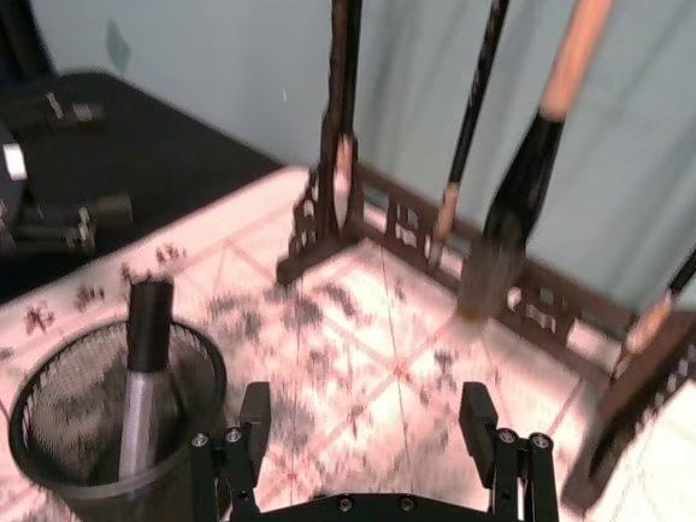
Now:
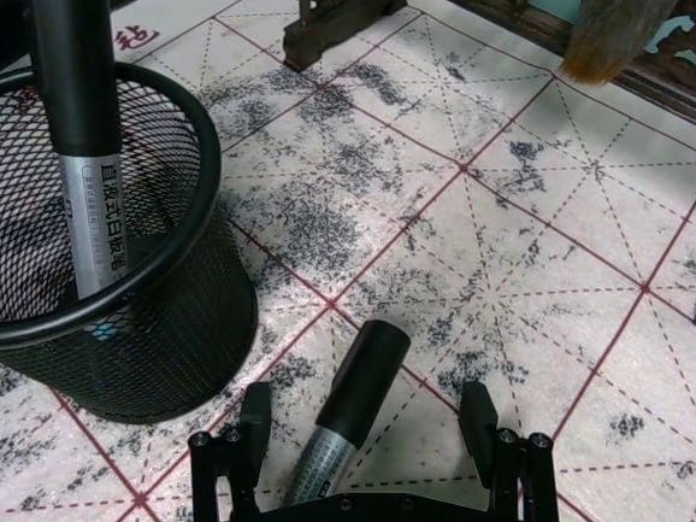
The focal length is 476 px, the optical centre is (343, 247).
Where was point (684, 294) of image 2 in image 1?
hidden
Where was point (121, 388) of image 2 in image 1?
out of view
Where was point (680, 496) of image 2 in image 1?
out of view
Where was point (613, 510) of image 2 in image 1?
out of view
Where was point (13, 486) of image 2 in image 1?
out of view
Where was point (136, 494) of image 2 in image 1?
out of view
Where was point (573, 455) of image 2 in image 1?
out of view
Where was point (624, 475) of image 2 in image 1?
out of view
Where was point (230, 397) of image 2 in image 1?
out of view
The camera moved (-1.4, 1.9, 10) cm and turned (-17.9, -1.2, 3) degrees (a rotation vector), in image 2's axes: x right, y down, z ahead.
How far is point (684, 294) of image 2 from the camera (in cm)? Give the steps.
Same point in image 1: hidden, so can't triangulate
Depth by eye: about 20.9 cm
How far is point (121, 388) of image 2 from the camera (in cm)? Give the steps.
Same point in image 1: out of view, so can't triangulate
Depth by eye: about 14.5 cm
